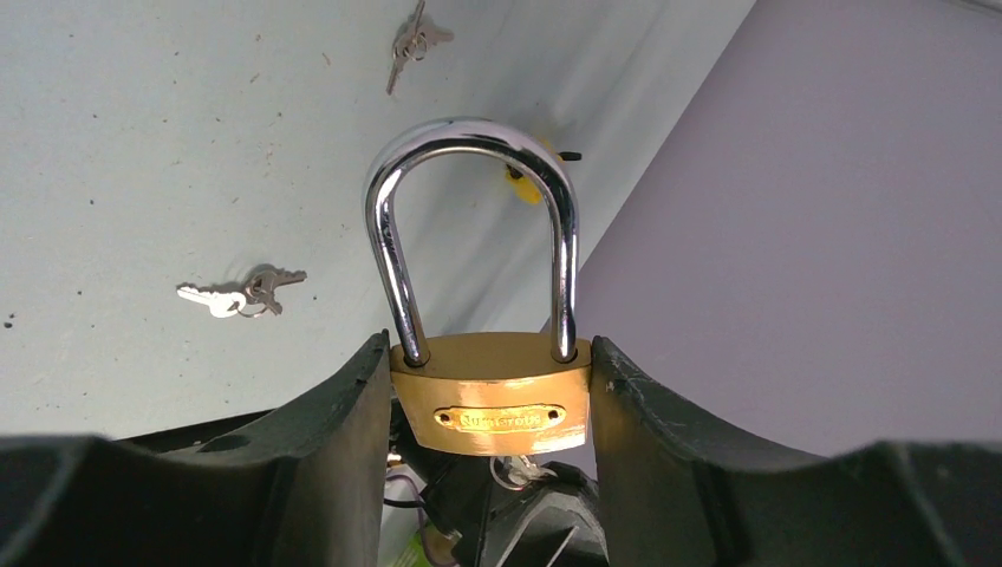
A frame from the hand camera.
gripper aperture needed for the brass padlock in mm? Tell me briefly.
To grasp the brass padlock, the gripper must open about 47 millimetres.

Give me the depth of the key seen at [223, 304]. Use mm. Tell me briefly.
The key seen at [223, 304] appears at a camera distance of 287 millimetres.

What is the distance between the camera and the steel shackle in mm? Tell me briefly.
In camera coordinates, the steel shackle has a depth of 100 millimetres.

